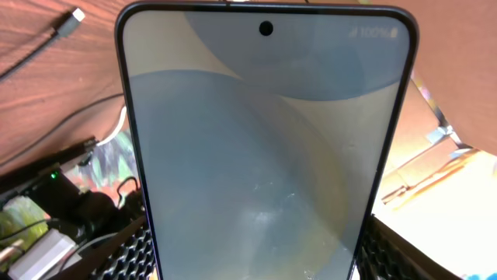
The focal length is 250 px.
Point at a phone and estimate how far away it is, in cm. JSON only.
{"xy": [265, 84], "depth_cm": 6.5}
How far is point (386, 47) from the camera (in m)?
0.06
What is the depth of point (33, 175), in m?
0.43
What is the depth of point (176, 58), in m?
0.06
